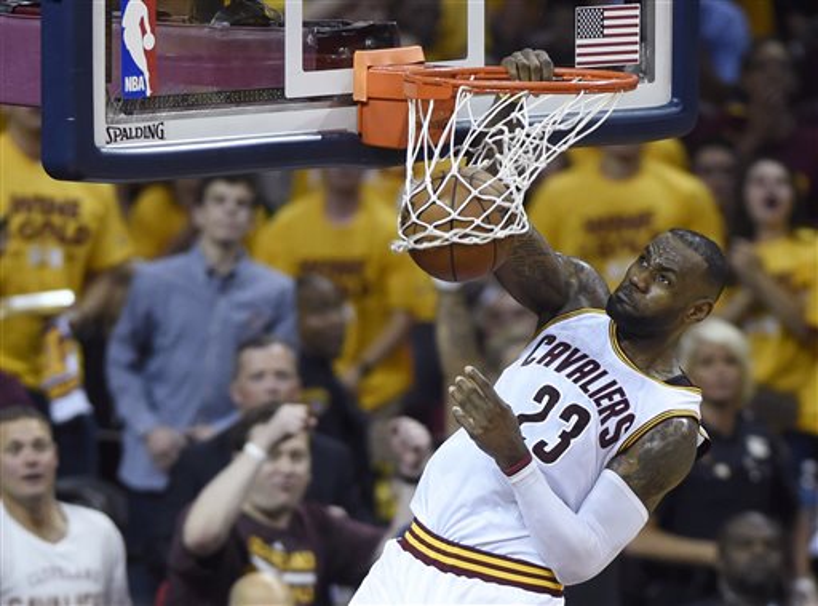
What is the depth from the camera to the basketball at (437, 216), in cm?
1214.1
